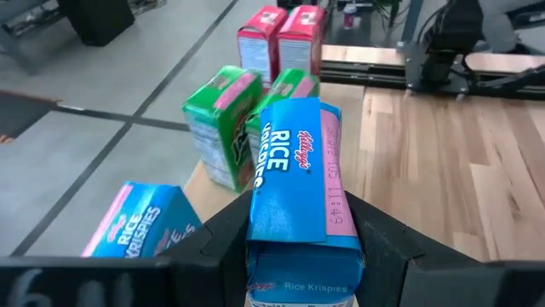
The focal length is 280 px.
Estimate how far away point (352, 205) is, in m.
0.089
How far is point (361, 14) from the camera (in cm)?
251.2
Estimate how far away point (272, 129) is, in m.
0.103
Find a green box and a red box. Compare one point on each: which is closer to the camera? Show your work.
Green box: pixel (216, 107), depth ≈ 23.3 cm
Red box: pixel (258, 32), depth ≈ 31.3 cm
Compare the depths: 23.3 < 31.3
Answer: green box
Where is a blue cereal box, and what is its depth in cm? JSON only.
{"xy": [150, 220], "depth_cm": 16.3}
